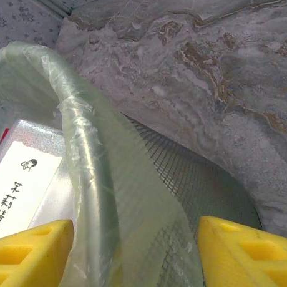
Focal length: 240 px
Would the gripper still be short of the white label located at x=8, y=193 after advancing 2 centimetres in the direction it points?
Yes.

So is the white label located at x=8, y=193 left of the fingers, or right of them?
Left.

